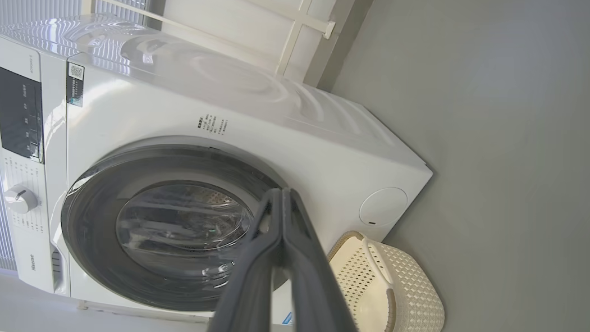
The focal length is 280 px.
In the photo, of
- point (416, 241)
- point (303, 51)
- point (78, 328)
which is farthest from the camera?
point (78, 328)

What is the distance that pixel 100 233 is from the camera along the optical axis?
1.592ft

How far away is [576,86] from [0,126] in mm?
841

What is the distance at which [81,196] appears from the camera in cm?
41.7

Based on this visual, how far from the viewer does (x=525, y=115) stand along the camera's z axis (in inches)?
17.20

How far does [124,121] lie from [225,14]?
78.1 cm

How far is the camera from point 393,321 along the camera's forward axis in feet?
1.313

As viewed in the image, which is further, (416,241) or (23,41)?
(416,241)

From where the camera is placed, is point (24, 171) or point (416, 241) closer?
point (24, 171)

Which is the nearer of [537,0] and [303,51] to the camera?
[537,0]

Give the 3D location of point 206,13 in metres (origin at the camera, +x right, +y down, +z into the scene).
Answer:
(-0.332, -0.572, 0.972)

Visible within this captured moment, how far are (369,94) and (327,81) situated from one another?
0.275m

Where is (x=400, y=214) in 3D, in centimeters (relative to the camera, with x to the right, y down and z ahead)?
(21.7, 10.1, 59.5)

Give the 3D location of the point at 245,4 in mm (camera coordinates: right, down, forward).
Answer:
(-184, -604, 981)

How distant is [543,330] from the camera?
359 millimetres

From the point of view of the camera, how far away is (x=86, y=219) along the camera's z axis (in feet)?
1.483

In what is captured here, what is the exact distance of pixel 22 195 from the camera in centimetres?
42.6

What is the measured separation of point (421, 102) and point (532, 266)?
1.271 feet

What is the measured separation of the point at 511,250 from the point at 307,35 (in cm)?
96.7

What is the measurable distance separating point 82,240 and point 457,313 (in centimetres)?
65.3

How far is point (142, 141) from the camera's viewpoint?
40.6cm

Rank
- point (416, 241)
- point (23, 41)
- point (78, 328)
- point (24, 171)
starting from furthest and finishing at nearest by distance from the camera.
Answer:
1. point (78, 328)
2. point (416, 241)
3. point (24, 171)
4. point (23, 41)

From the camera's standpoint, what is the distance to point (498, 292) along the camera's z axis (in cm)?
42.1
